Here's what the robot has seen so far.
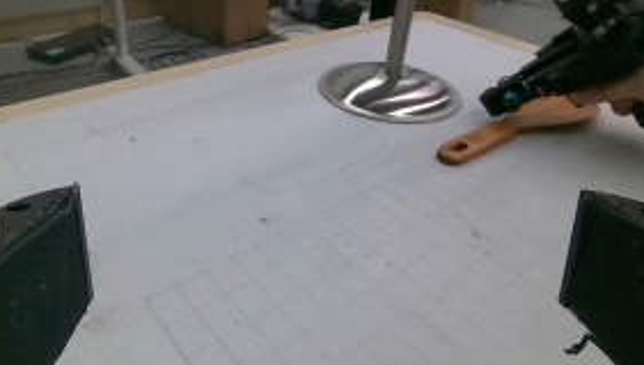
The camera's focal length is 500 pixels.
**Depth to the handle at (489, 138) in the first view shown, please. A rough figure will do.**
Roughly 46 cm.

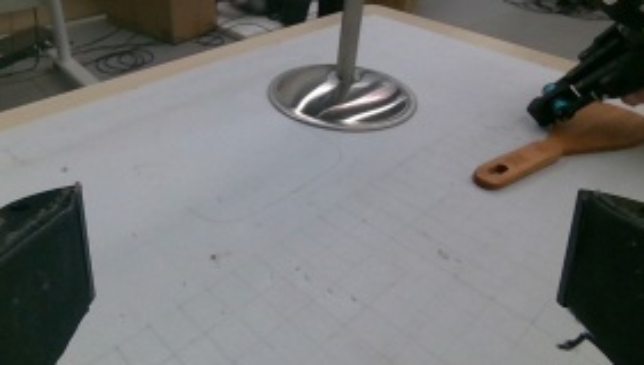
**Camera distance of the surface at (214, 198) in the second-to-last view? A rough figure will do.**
36 cm from the camera.

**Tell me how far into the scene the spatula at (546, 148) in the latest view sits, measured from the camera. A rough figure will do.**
The spatula at (546, 148) in the latest view sits about 44 cm away.

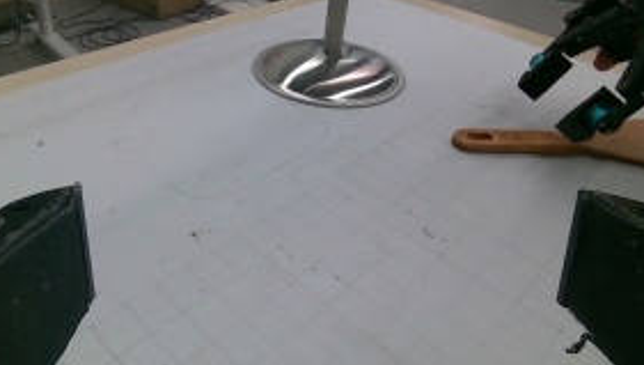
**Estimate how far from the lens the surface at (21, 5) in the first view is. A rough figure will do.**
It's 178 cm away.

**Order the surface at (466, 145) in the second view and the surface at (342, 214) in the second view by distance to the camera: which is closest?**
The surface at (342, 214) in the second view.

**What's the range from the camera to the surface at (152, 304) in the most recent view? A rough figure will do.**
26 cm or so.

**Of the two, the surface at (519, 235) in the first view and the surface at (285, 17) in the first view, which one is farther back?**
The farther one is the surface at (285, 17) in the first view.

